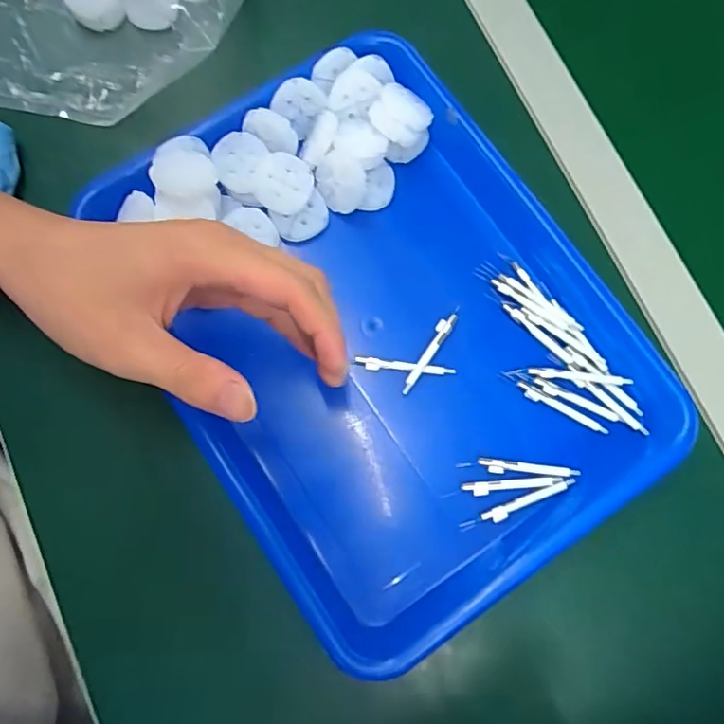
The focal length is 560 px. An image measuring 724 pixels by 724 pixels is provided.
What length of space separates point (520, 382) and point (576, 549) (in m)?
0.112

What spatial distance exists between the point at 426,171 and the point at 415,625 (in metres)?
0.282

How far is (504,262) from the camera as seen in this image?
357 mm

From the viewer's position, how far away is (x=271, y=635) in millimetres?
328

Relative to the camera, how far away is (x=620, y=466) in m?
0.329

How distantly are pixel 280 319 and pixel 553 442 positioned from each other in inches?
7.02

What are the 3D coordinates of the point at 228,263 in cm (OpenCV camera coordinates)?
(-5.5, -4.1, 23.0)

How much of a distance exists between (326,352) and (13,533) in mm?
290

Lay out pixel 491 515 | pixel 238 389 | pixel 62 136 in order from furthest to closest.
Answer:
pixel 62 136 > pixel 491 515 > pixel 238 389

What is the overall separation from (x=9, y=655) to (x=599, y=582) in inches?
14.48

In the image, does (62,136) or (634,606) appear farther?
(62,136)

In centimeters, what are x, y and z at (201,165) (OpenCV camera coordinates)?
(-9.8, -12.0, 34.0)

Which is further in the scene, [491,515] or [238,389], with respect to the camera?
[491,515]

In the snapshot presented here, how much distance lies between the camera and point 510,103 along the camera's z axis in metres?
0.410

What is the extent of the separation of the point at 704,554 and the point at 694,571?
0.47 inches

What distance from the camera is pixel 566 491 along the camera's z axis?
12.96 inches

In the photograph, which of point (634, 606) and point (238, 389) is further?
point (634, 606)

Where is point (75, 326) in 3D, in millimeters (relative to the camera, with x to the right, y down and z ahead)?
(-120, -15, 232)

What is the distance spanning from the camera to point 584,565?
34.7cm

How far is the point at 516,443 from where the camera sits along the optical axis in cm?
33.4

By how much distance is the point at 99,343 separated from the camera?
23.4 cm

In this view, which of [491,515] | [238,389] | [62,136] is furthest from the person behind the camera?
[62,136]

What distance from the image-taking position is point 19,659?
1.149 feet
